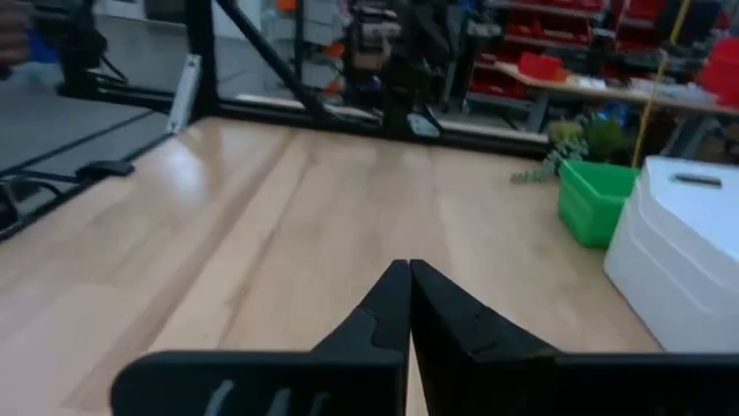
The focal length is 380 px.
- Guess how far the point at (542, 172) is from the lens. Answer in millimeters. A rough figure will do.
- 615 mm
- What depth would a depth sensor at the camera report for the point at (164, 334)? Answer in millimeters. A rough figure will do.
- 268 mm
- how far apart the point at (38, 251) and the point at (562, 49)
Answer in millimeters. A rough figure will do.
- 3685 mm
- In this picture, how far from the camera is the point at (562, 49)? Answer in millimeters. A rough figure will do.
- 3155 mm
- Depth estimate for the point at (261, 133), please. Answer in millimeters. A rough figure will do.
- 653 mm
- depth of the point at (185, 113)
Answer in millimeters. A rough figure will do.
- 626 mm
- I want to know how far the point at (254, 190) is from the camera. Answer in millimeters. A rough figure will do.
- 470 mm
